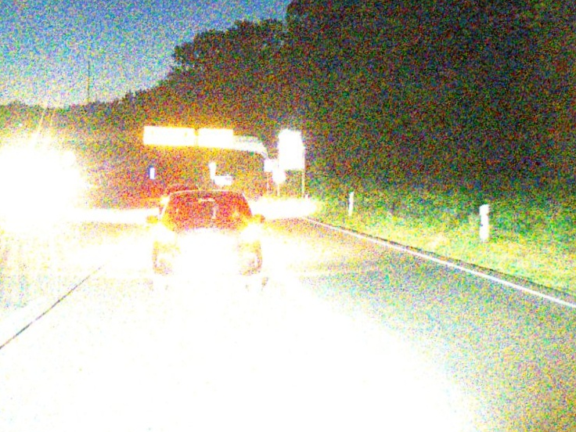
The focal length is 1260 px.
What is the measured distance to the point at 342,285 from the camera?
19.9 meters

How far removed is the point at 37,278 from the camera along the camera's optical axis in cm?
2219

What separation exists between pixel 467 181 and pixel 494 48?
4107 mm

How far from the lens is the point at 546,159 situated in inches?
1309

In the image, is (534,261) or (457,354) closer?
(457,354)

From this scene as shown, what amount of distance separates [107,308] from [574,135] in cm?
1634

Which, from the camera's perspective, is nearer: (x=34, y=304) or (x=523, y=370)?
(x=523, y=370)

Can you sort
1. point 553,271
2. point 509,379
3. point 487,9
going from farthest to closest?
point 487,9, point 553,271, point 509,379

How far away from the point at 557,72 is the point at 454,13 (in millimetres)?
4158

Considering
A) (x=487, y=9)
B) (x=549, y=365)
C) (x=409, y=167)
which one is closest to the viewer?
(x=549, y=365)

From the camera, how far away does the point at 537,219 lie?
98.0 ft

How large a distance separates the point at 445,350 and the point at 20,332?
4.67 meters

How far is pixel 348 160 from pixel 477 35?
3110cm

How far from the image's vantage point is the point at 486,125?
38.0 metres

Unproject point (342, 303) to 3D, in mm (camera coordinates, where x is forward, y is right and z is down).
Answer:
(17008, 722, 1115)

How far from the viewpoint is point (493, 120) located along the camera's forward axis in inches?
1488

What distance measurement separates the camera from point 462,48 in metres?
37.8

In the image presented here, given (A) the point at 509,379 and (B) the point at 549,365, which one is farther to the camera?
(B) the point at 549,365

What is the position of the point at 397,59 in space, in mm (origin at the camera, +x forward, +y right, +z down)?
(46811, 4036, -5502)

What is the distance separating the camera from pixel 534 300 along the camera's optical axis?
56.9ft

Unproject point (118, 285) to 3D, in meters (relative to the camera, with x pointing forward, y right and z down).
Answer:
(20.12, -2.71, 1.06)

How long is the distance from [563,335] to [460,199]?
26077 millimetres

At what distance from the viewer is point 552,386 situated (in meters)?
9.85
